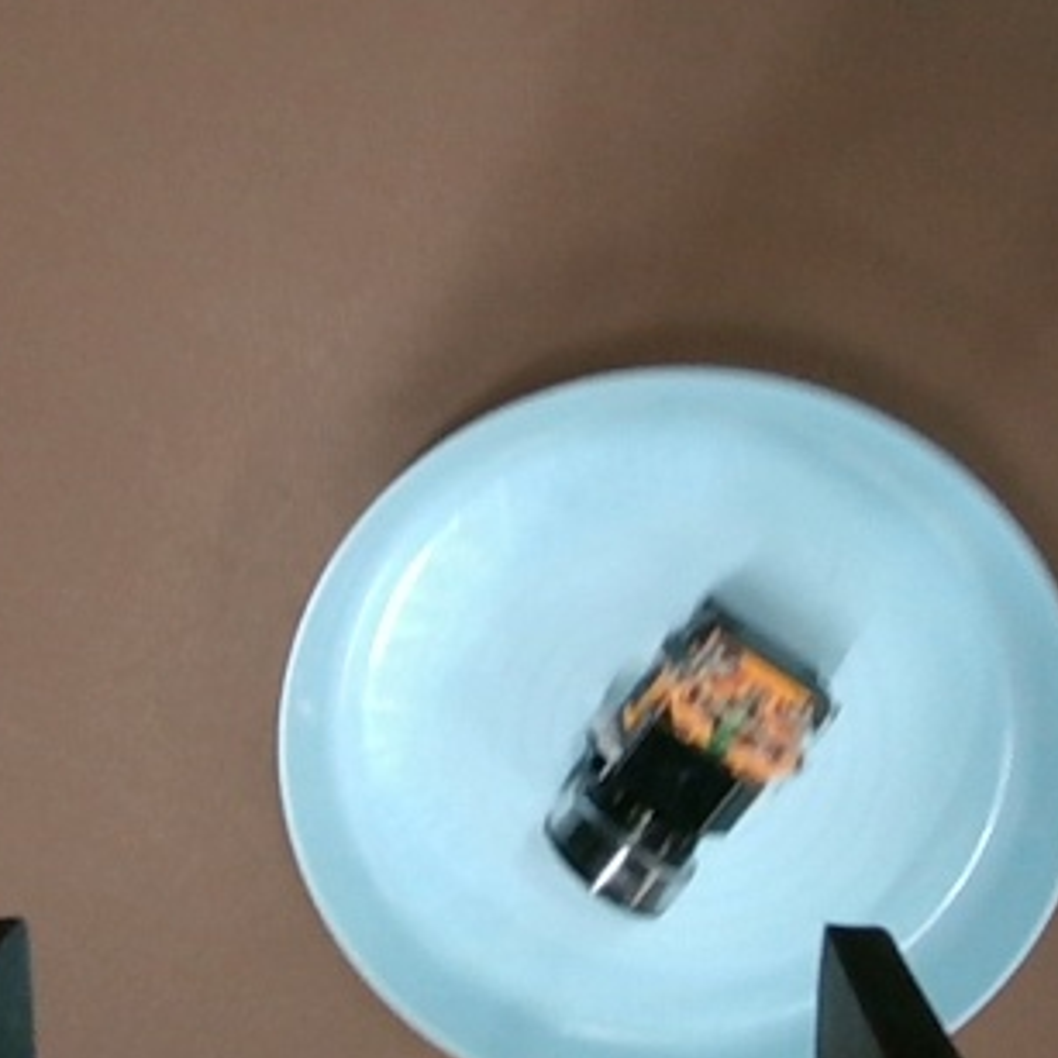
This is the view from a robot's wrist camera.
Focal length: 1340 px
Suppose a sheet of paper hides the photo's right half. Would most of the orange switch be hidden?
Yes.
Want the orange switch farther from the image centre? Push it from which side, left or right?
Left.
